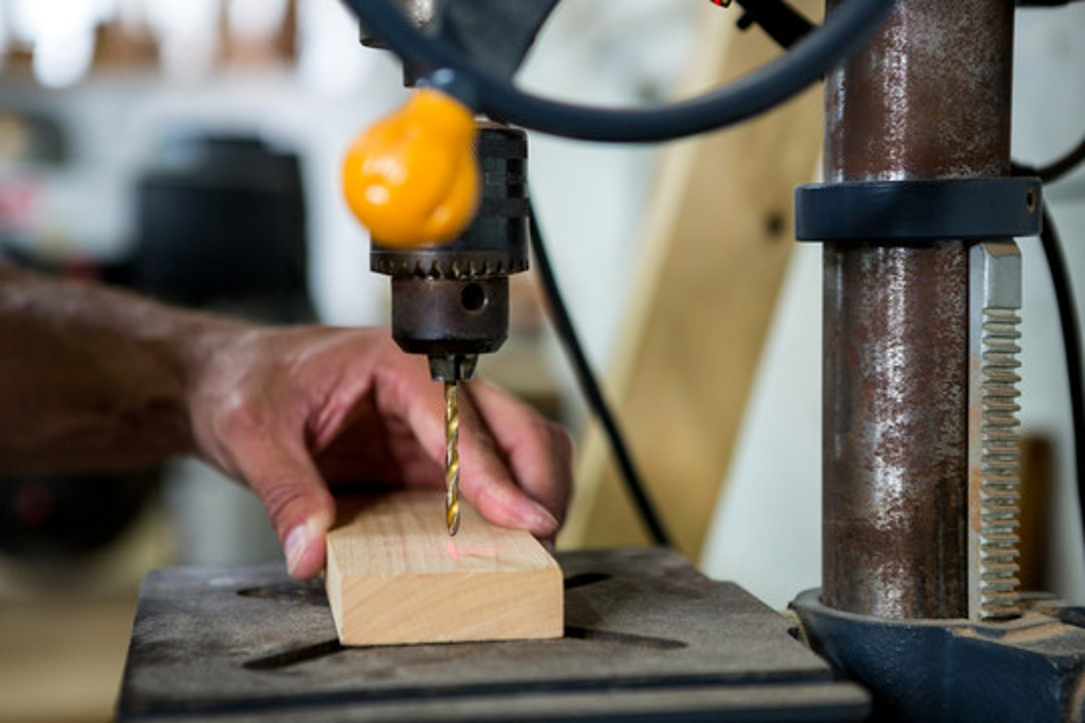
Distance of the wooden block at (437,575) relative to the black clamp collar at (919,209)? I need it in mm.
about 187 millimeters
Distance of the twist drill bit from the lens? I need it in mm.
about 629 millimeters
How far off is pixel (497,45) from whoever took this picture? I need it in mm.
about 517 millimeters
